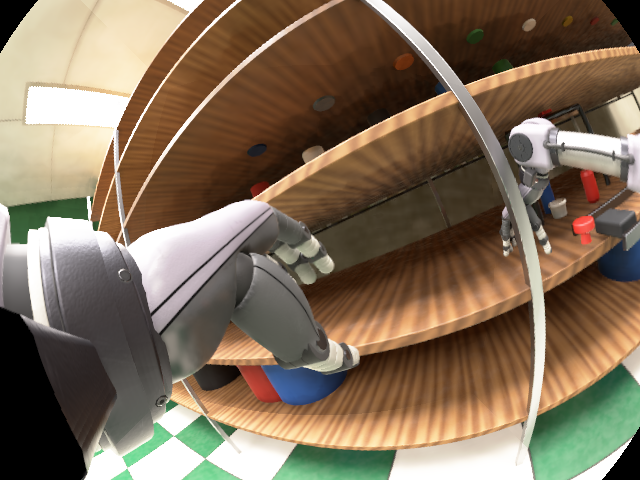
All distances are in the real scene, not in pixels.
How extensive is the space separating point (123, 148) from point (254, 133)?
136.2 cm

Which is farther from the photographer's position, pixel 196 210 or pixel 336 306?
pixel 196 210

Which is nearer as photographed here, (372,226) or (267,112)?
(267,112)

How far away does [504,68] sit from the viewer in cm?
44.8

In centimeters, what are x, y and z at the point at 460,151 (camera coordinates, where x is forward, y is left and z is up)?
(79.9, -62.2, 39.2)

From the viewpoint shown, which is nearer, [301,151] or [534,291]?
[534,291]

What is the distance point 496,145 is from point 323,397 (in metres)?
1.101

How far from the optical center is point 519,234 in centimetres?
28.6

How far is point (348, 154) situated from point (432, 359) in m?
0.906

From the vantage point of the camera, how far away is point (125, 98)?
1.374 meters

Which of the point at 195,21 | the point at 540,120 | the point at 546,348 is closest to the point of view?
the point at 540,120

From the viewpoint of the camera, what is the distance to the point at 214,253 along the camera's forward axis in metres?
0.062

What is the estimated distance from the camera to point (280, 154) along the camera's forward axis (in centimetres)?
112.3

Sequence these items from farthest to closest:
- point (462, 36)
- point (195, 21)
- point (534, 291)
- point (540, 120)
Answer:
point (195, 21) > point (462, 36) > point (534, 291) > point (540, 120)

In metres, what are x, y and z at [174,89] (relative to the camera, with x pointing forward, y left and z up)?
(0.719, 0.681, 0.704)

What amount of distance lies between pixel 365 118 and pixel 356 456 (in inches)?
69.53

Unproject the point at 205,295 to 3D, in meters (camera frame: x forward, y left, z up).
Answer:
(0.052, 0.030, -0.015)

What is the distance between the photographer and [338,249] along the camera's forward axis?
7.662 feet

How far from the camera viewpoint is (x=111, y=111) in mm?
1369

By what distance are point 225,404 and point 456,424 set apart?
1.221 meters

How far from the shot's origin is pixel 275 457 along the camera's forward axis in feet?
2.762

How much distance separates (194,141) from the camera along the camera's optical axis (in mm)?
679
